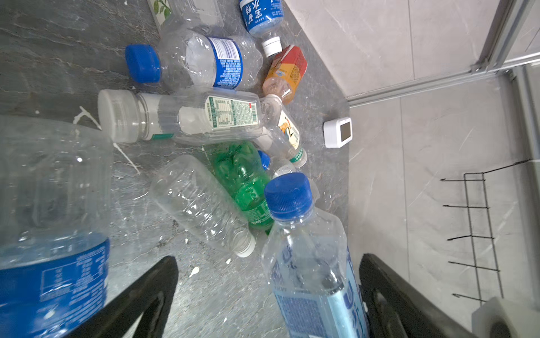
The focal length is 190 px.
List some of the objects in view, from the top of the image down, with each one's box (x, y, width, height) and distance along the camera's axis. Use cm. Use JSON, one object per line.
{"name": "white digital thermometer", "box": [323, 117, 30, 31], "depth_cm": 54.1}
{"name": "green plastic bottle", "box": [211, 141, 63, 89], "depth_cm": 22.8}

